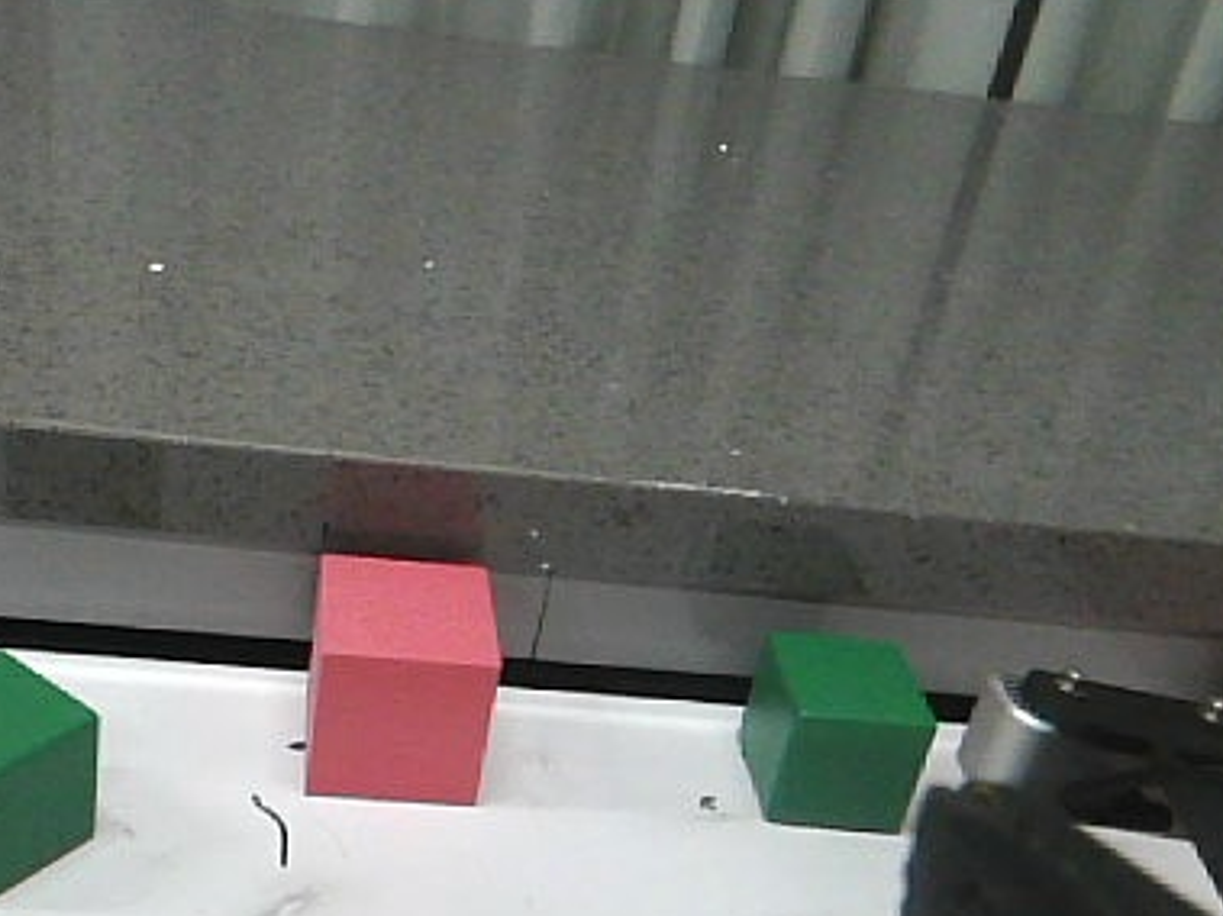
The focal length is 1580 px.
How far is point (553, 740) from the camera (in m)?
0.583
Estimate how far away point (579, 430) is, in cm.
59.2
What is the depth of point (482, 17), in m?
1.115
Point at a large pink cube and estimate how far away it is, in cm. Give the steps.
Position in the image: (404, 672)
Edge pixels: (396, 796), (412, 561)
Span in pixels = sqrt((412 - 396)^2 + (796 - 561)^2) = 236 px
Physical span ≈ 8.1 cm
Depth = focal length * physical span / span in pixels = 1580 * 8.1 / 236 = 54.2 cm
